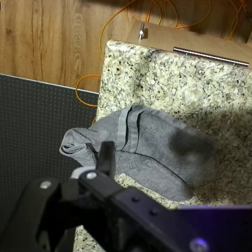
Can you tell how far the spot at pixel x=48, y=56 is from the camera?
around 152.0 centimetres
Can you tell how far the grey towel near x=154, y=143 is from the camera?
around 66.3 centimetres
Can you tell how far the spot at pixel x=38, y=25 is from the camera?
around 144.8 centimetres
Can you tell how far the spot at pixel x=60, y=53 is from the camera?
around 150.8 centimetres
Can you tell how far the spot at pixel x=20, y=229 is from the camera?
around 8.5 centimetres
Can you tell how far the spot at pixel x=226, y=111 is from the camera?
around 63.0 centimetres
